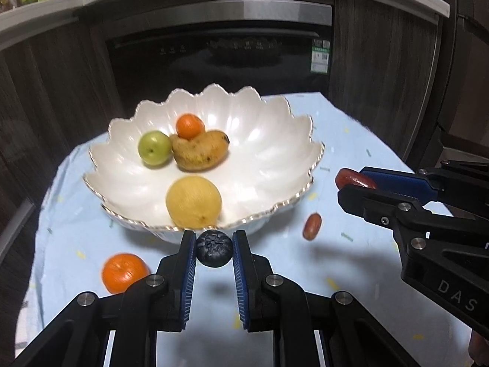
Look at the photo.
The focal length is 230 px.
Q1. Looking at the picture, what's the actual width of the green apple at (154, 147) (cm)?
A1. 4.7

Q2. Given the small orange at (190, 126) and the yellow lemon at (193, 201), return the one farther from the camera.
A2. small orange

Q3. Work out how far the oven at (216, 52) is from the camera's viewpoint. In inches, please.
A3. 19.4

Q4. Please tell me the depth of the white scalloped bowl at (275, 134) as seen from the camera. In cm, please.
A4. 31.9

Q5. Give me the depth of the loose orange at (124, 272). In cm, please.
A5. 17.8

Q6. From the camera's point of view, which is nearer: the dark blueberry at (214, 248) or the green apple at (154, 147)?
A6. dark blueberry

